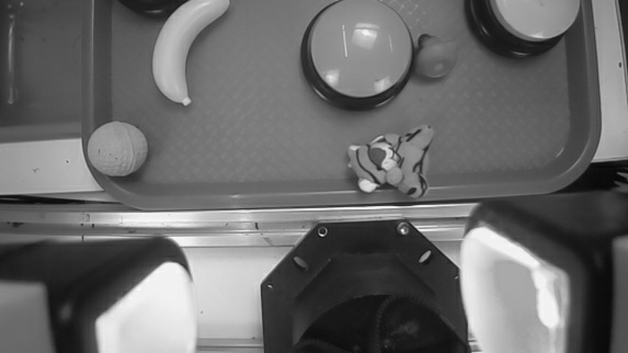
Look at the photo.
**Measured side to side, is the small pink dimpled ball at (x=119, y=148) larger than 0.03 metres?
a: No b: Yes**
b: Yes

